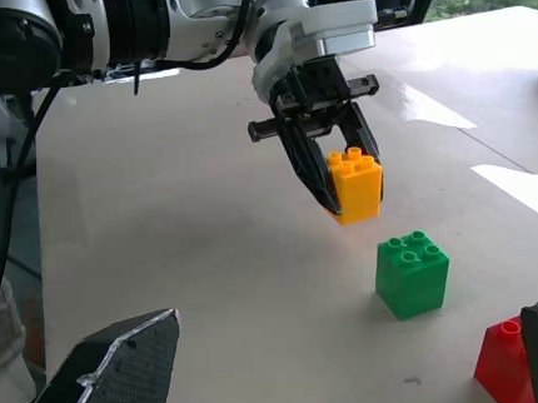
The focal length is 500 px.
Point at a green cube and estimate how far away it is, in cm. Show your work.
Position in the image: (412, 267)
Endpoints: (376, 286), (449, 261)
Span in pixels = sqrt((449 - 376)^2 + (286 - 261)^2) = 77 px
Real span: about 4.5 cm
Distance from the camera = focal length * real span / span in pixels = 500 * 4.5 / 77 = 29.2 cm
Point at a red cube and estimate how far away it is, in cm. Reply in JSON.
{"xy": [501, 371], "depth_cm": 22.8}
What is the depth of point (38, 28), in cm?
26.0
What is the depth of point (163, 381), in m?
0.090
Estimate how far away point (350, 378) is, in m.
0.251
